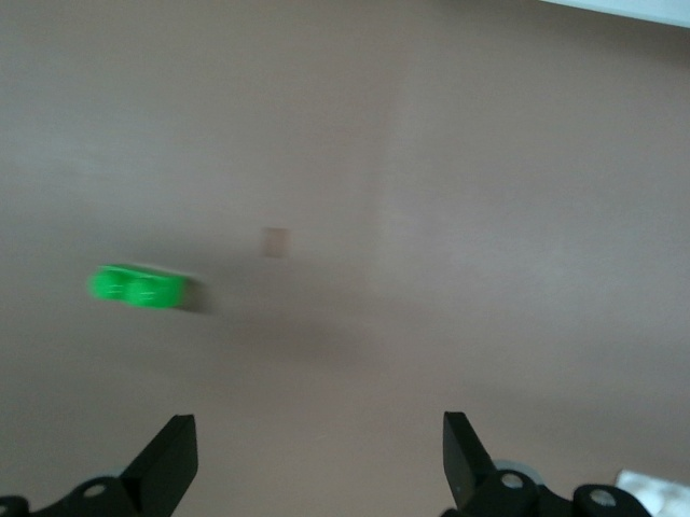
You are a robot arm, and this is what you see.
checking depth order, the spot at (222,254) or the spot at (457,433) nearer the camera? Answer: The spot at (457,433)
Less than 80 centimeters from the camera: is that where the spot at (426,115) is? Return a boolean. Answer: True
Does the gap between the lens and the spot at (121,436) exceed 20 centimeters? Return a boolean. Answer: True
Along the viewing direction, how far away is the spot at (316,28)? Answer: Approx. 40.1 centimeters
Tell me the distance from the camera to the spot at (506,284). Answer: Approx. 40.2 centimeters
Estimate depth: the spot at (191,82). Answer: Approx. 40.9 centimeters
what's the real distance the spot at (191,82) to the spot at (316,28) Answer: Approx. 13.3 centimeters
